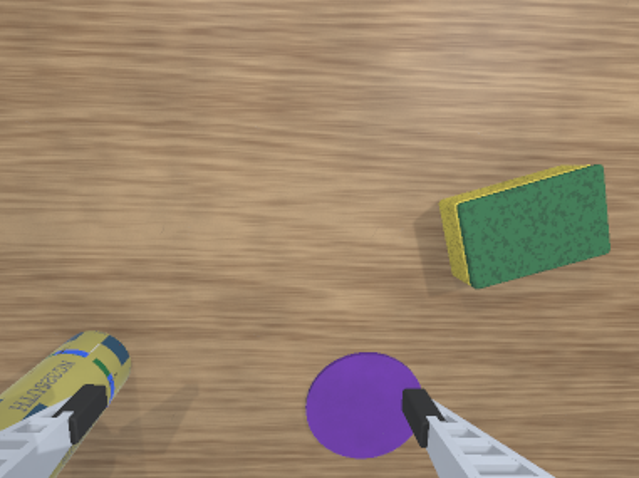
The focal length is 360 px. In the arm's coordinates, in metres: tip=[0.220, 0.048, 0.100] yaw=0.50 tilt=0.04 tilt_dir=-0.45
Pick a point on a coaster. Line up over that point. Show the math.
Coaster: at (361, 405)
Where the gripper would land: (268, 270)
Offset right in the picture ~ 0.075 m
Offset up in the picture ~ -0.111 m
Picture right, in the arm's axes = (cos(yaw), sin(yaw)) = (cos(0.50), sin(0.50)) = (0.878, 0.479)
Picture up, in the arm's axes = (-sin(yaw), cos(yaw)) = (-0.479, 0.878)
Move = offset right * picture right + offset up * picture up = 0.075 * (0.878, 0.479) + (-0.111) * (-0.479, 0.878) = (0.119, -0.062) m
Target = tip + move = (0.220, 0.048) + (0.119, -0.062) = (0.339, -0.014) m
Distance to move = sqrt(0.119**2 + (-0.062)**2) = 0.134 m
Lined up before moving (within 0.02 m)? 0.134 >= 0.02, so no
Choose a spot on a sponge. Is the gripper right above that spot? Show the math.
Sponge: at (527, 225)
Where the gripper would land: (268, 270)
Offset right in the picture ~ 0.167 m
Offset up in the picture ~ 0.040 m
Picture right, in the arm's axes = (cos(yaw), sin(yaw)) = (cos(0.50), sin(0.50)) = (0.878, 0.479)
Picture up, in the arm's axes = (-sin(yaw), cos(yaw)) = (-0.479, 0.878)
Move = offset right * picture right + offset up * picture up = 0.167 * (0.878, 0.479) + 0.040 * (-0.479, 0.878) = (0.127, 0.115) m
Target = tip + move = (0.220, 0.048) + (0.127, 0.115) = (0.347, 0.163) m
Distance to move = sqrt(0.127**2 + 0.115**2) = 0.171 m
Lined up (within 0.02 m)? 0.171 >= 0.02, so no
